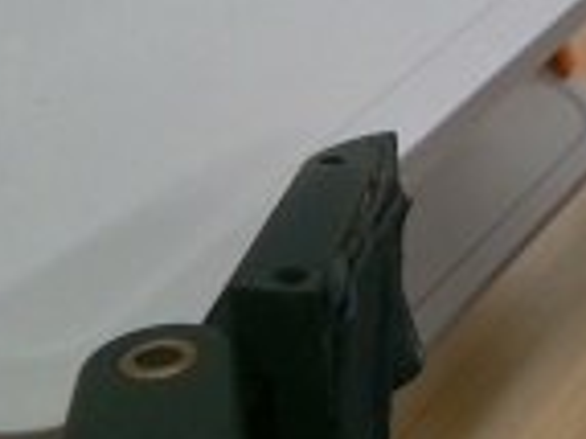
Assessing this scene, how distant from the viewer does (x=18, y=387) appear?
111 mm

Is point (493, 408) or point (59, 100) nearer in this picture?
point (59, 100)

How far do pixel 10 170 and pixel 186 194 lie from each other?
2.2cm

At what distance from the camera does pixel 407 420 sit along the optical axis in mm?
284

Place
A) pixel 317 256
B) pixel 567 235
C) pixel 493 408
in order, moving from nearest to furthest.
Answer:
pixel 317 256 < pixel 493 408 < pixel 567 235

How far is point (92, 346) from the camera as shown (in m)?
0.115

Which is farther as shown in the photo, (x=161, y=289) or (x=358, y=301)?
(x=161, y=289)

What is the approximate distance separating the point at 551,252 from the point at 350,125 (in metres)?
0.204

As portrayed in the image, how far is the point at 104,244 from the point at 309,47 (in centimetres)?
4.2

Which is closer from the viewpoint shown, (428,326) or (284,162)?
(284,162)

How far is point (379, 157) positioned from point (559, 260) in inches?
9.08

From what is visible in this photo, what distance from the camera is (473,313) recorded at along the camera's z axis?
0.302 m

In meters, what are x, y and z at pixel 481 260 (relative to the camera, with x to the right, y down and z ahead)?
(0.065, 0.014, 0.302)

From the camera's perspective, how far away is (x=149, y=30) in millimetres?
139

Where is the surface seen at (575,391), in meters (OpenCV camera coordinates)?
(0.094, 0.058, 0.289)

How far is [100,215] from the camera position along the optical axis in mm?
124

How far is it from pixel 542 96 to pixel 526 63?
0.201 metres

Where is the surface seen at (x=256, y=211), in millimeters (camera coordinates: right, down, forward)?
(-4, -1, 125)

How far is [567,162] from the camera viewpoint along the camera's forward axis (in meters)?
0.320

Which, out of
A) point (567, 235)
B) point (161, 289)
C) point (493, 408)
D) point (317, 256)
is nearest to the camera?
point (317, 256)

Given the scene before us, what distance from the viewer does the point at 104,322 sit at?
0.117 m

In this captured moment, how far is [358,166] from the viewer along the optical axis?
9.8 centimetres

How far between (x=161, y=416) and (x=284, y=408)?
0.013m
